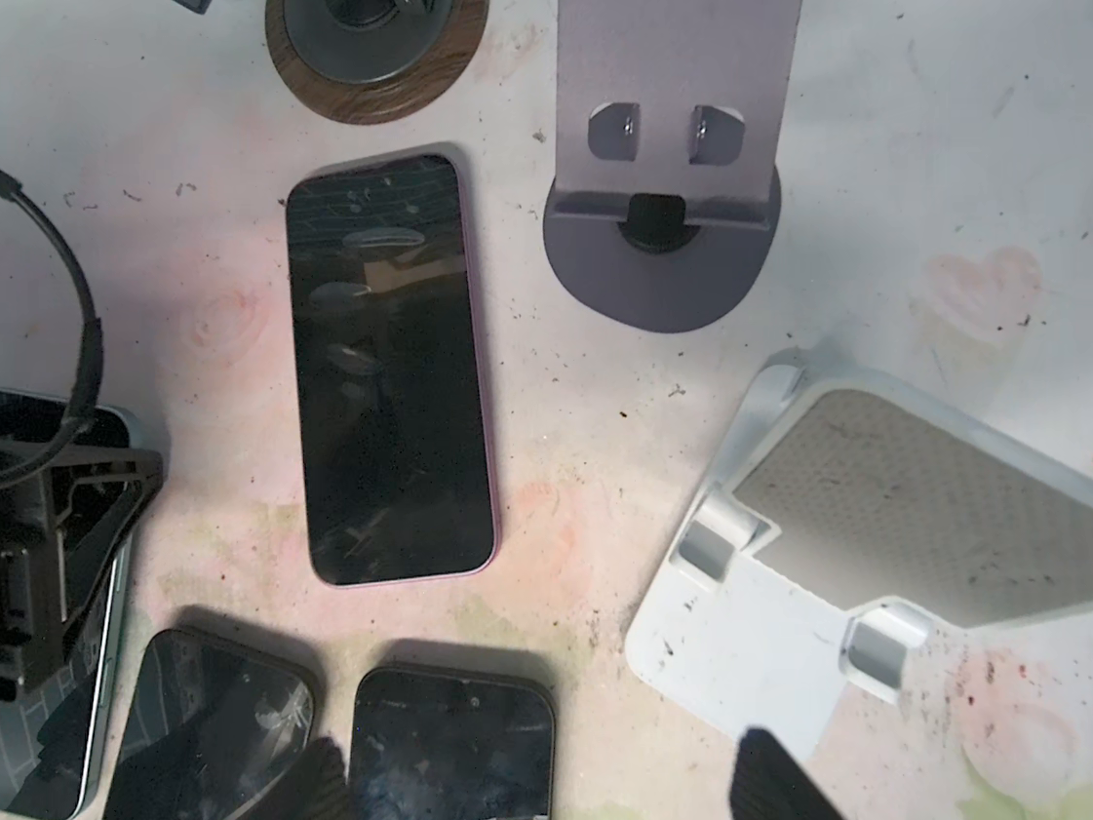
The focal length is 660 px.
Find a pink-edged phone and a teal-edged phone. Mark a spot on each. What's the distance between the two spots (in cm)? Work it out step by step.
Pink-edged phone: pixel (389, 367), depth ≈ 24.5 cm
Teal-edged phone: pixel (23, 752), depth ≈ 25.0 cm
Difference across the image ≈ 19.6 cm
Depth difference = 25.0 − 24.5 = 0.5 cm
Total distance = √(difference across the image² + depth difference²) = √(19.6² + 0.5²) = 19.6 cm
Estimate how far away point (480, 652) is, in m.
0.236
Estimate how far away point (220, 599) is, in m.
0.254
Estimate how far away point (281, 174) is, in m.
0.273
